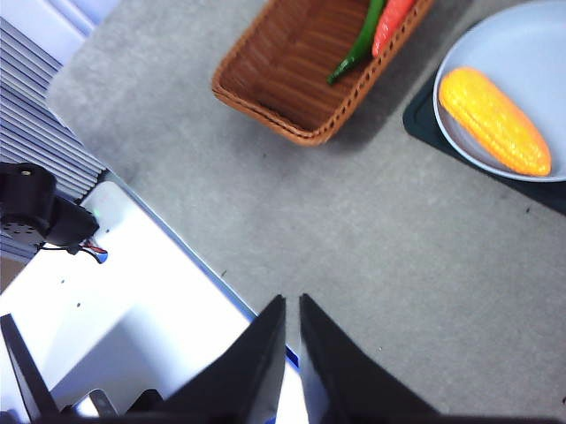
> What is the length of the corn @ (495,121) at its widest or tallest, whichever is longer?
[A] 67 mm
[B] 135 mm
[C] 275 mm
B
> Which one is more in the foreground, the plate @ (522,35) or the basket @ (283,79)?
[A] the basket
[B] the plate
B
> what is distance of the corn @ (495,121) to the camera
[A] 809 mm
[B] 173 mm
[C] 374 mm
[D] 80 mm
C
